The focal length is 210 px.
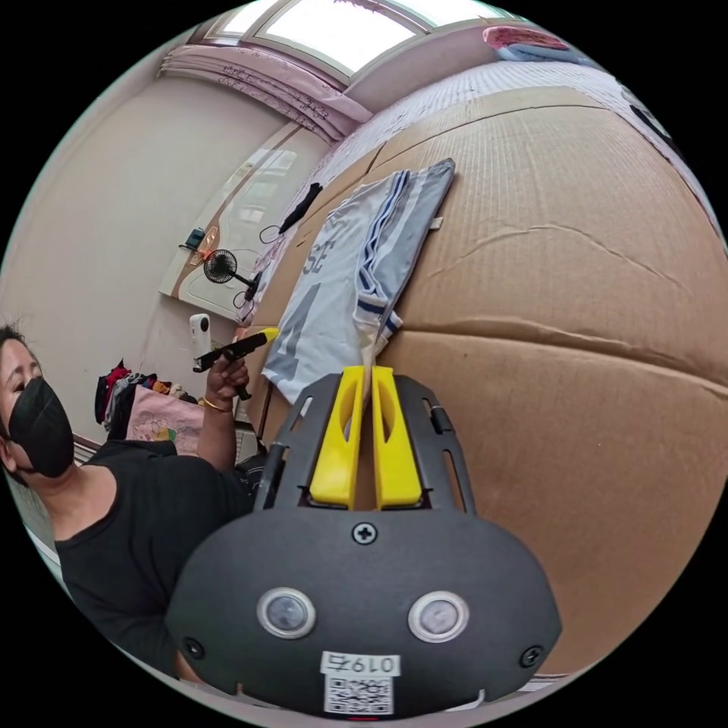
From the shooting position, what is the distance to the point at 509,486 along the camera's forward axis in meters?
0.16

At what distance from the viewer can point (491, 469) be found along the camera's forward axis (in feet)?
0.57

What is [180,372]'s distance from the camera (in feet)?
5.78

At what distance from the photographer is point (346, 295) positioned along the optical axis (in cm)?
42.4

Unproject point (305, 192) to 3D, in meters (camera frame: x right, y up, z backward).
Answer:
(-0.611, 1.884, -1.747)

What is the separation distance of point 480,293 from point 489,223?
0.13m

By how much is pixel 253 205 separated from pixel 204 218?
58.5cm

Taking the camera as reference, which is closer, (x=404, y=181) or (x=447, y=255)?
(x=447, y=255)

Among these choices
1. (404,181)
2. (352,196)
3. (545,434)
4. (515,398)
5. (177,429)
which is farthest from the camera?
(177,429)

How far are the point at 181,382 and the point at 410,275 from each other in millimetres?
2496

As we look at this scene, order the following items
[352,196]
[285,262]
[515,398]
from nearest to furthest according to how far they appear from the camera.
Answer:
1. [515,398]
2. [352,196]
3. [285,262]

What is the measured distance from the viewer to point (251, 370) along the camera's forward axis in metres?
0.92

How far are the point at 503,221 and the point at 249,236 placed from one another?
246.2 cm

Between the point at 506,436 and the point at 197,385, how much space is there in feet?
8.49

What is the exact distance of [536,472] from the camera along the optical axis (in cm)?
14.2

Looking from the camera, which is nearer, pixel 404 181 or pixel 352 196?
pixel 404 181

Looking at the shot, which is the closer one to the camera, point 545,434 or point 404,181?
point 545,434

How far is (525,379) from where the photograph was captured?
17.4 cm

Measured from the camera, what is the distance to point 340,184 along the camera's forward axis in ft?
3.14

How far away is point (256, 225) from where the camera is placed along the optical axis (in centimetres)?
184.9

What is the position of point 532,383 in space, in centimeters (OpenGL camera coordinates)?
(16.4, -1.3, -16.8)

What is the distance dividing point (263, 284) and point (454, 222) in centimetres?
149.6

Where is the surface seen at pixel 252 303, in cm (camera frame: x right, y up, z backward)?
(-90.2, 53.5, -153.9)
